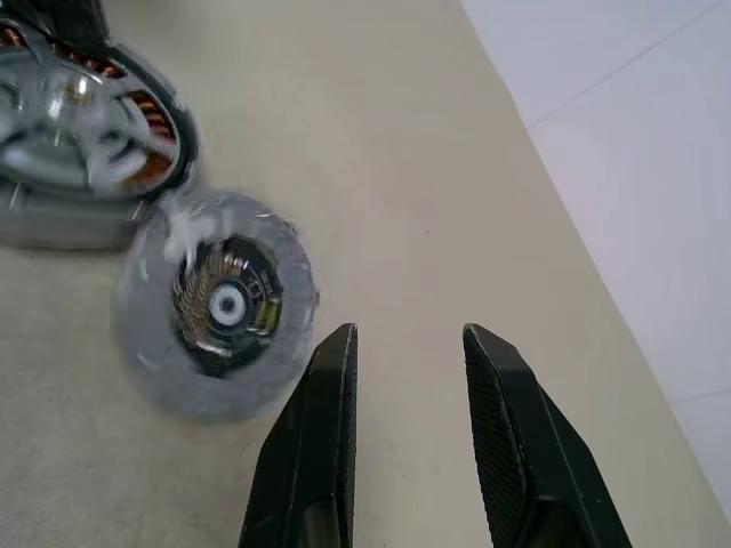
Depth of point (604, 307) from the viewer?

~53.5 centimeters

Depth of point (34, 432) from the viewer?

~13.3 centimeters

Depth of point (144, 391) from the viewer?

~15.5 centimeters

Depth of point (117, 441) from the viewer?

~14.6 centimeters

Depth of point (88, 136) from the viewer?

~15.9 centimeters

Depth of point (153, 457) from the viewer?

~15.1 centimeters

How far is point (103, 172) from me, looking through this camera?

~16.0 centimeters

